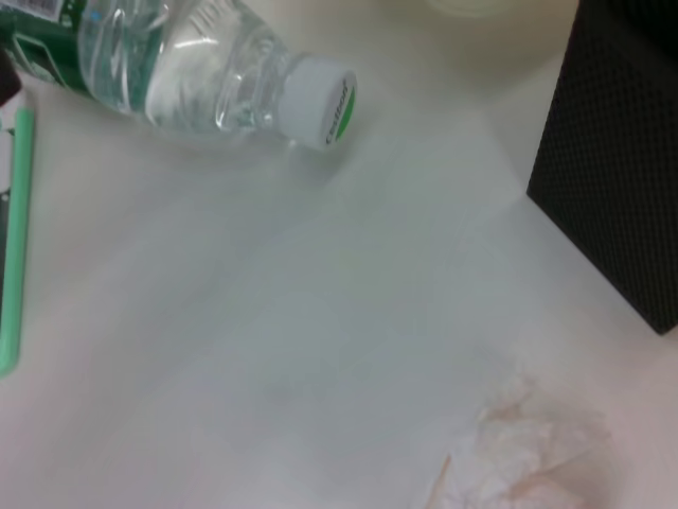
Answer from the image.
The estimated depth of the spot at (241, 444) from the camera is 23.2cm.
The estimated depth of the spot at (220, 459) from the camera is 23.1cm.
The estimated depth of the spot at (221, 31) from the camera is 24.1cm.
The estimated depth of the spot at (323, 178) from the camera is 26.5cm.
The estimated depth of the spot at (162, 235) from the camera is 26.7cm.
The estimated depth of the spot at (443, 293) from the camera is 24.1cm.
